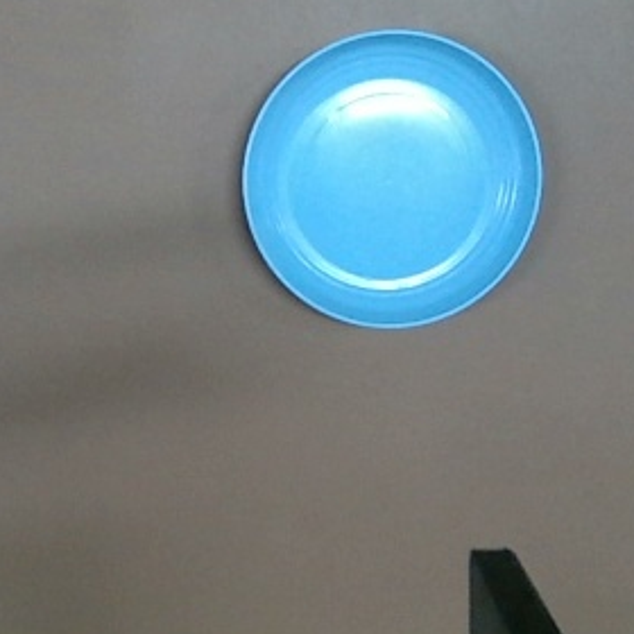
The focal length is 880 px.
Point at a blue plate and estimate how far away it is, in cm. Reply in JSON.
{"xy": [390, 168], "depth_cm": 59.4}
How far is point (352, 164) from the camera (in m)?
0.593
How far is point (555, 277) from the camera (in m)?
0.612
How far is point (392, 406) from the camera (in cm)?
62.6
